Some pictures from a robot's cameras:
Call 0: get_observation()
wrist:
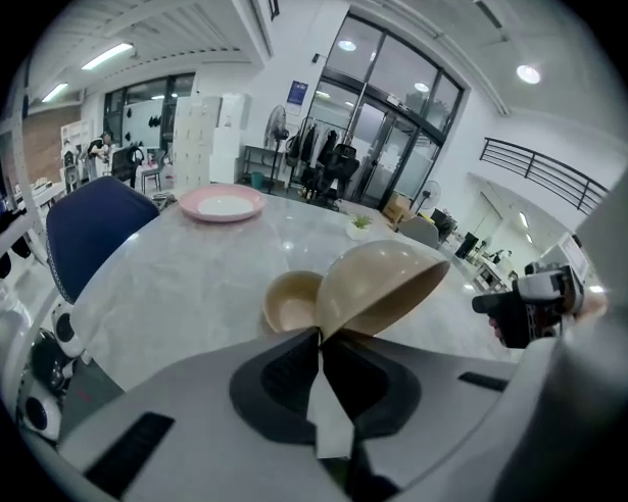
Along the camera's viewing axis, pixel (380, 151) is 3.2 m out.
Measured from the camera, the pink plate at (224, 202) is 0.4 m away.
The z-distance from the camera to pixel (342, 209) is 3.2 m.
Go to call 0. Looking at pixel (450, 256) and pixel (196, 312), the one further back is pixel (450, 256).
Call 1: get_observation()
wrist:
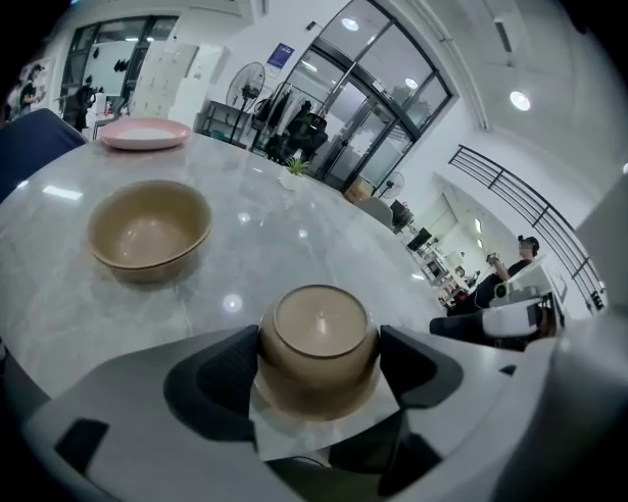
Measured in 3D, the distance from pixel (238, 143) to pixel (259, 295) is 3.5 m.
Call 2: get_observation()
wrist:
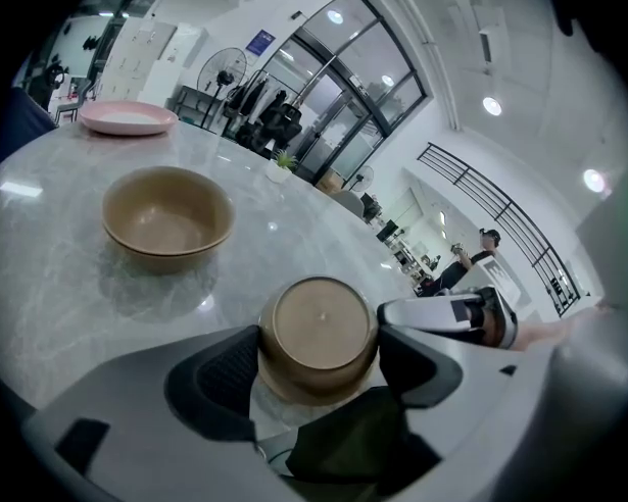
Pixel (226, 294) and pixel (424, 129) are 6.2 m apart.
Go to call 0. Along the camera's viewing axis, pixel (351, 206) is 3.6 m out.
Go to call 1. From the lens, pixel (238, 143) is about 2.5 m away.
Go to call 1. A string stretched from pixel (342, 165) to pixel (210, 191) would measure 4.2 m.
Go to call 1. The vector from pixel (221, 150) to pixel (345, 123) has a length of 3.8 m.
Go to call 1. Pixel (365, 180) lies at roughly 4.1 m from the camera.
